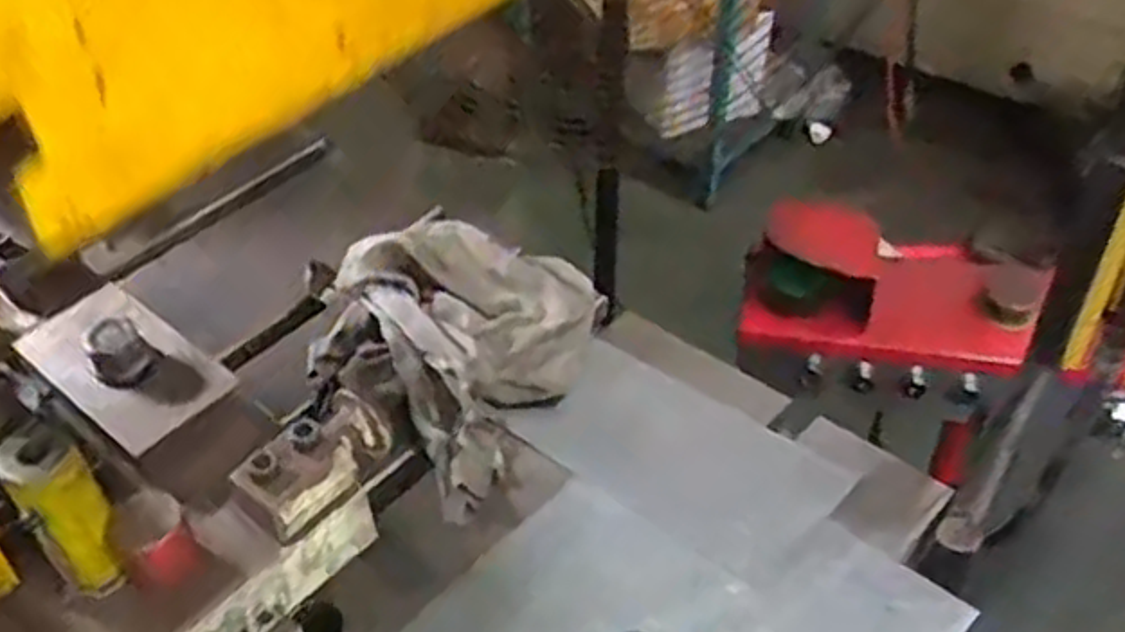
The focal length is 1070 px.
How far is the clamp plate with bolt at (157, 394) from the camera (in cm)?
67.4
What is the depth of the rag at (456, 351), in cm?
83.6
